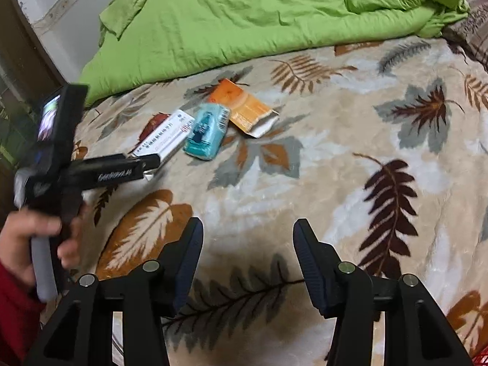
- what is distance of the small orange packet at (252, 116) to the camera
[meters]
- Approximately 0.29 m.
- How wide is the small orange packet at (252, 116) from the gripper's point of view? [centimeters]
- It measures about 5 cm.
